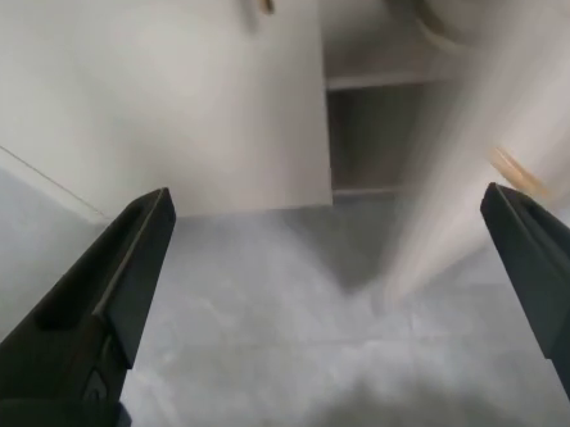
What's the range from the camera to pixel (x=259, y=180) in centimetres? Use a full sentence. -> The depth of pixel (x=259, y=180) is 58.0 centimeters.
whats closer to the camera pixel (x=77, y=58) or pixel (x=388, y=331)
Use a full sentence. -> Between pixel (x=77, y=58) and pixel (x=388, y=331), the one closer to the camera is pixel (x=77, y=58).
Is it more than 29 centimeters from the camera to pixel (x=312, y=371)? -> yes
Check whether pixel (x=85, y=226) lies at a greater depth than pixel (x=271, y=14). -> yes
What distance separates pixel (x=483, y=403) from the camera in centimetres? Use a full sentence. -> Pixel (x=483, y=403) appears at a camera distance of 68.4 centimeters.
